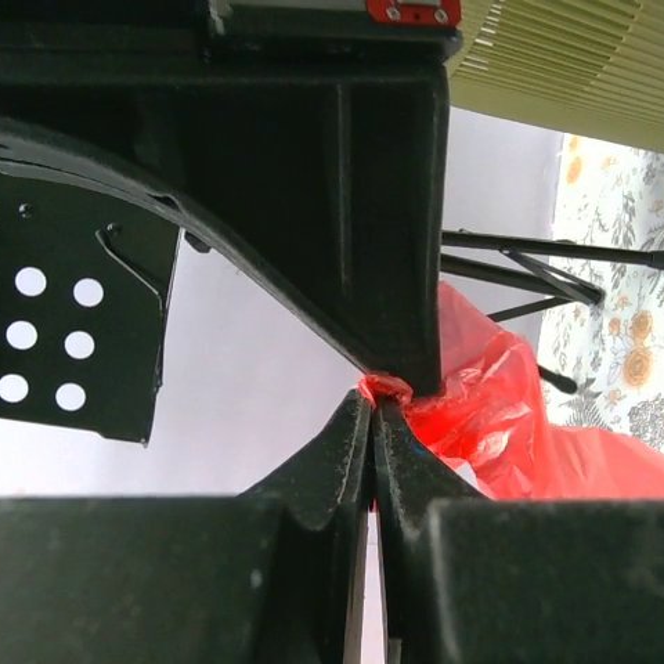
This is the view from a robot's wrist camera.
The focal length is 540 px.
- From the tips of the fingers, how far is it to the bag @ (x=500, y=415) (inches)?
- The bag @ (x=500, y=415) is 1.8 inches away.
